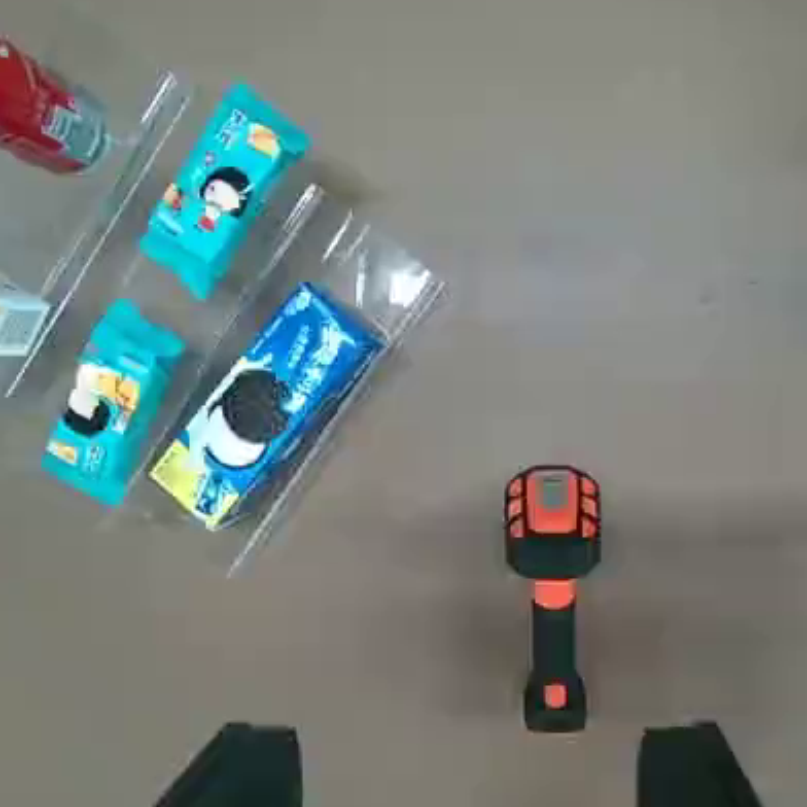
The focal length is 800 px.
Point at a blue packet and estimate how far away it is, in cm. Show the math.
Pixel: (283, 388)
Edge pixels: (187, 508), (344, 312)
Size in pixels = √((344 − 187)² + (508 − 312)²) = 251 px
Physical size ≈ 17.8 cm
Depth = focal length × physical size / size in pixels = 800 × 17.8 / 251 = 56.7 cm
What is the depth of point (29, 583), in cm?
66.4
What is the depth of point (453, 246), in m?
0.610
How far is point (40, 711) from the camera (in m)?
0.682
